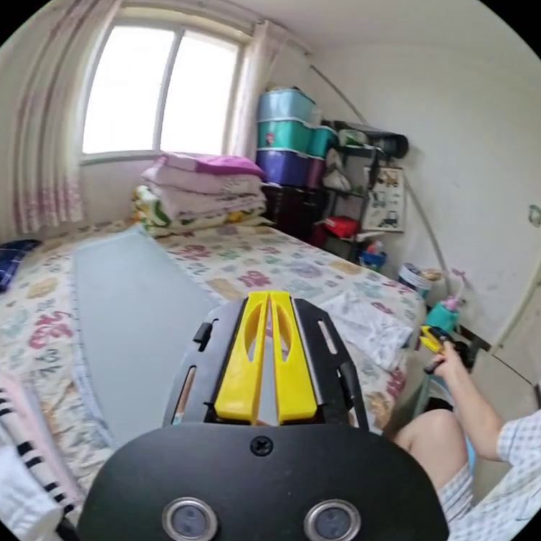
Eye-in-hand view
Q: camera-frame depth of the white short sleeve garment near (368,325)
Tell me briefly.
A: Close to 0.74 meters.
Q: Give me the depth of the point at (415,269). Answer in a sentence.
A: The depth is 1.76 meters.
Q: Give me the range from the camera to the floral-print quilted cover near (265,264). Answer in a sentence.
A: The floral-print quilted cover near (265,264) sits about 1.09 meters away.
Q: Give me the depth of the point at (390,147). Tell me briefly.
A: Estimated at 1.60 meters.
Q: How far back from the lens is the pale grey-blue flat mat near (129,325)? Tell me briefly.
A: Close to 0.53 meters.
